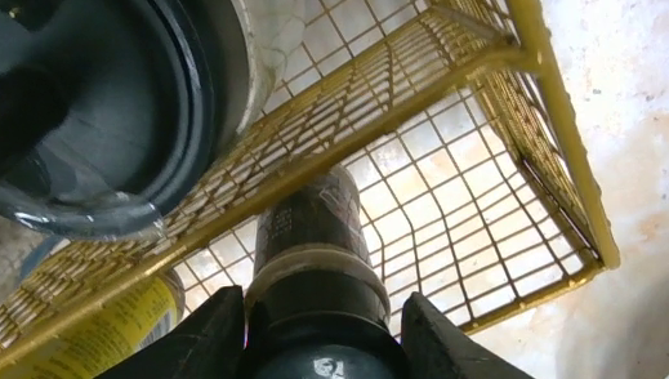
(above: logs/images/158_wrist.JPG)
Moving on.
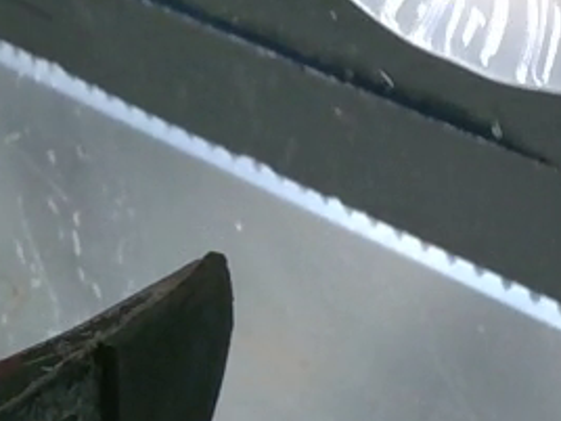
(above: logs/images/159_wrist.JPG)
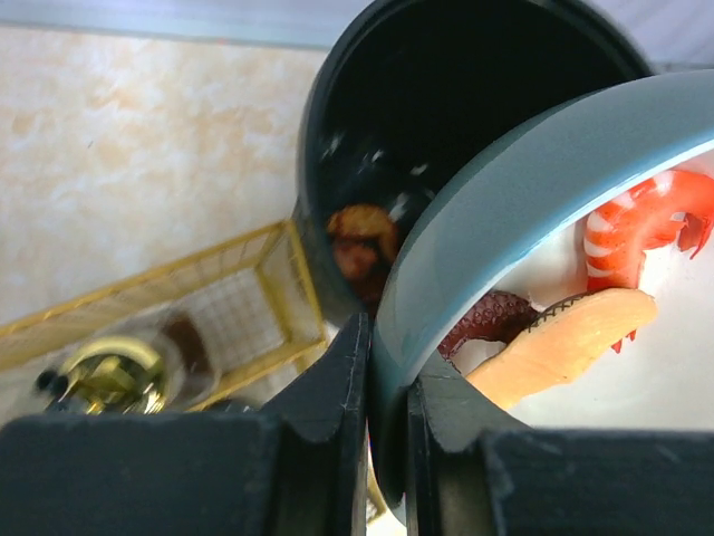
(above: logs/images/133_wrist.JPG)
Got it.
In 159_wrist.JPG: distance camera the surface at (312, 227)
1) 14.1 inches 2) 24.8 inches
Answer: 1)
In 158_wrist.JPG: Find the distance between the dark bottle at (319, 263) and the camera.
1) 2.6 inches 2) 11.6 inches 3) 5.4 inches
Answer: 3)
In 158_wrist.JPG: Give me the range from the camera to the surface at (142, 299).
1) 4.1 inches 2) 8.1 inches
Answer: 2)
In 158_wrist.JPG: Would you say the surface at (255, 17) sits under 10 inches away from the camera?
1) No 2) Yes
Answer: 2)
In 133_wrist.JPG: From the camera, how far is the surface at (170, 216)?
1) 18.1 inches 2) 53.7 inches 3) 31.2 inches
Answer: 1)
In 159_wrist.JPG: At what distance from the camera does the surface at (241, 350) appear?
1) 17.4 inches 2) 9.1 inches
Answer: 1)
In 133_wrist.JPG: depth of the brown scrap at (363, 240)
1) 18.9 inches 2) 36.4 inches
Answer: 1)
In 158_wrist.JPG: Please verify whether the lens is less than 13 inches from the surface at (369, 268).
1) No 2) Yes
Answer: 2)
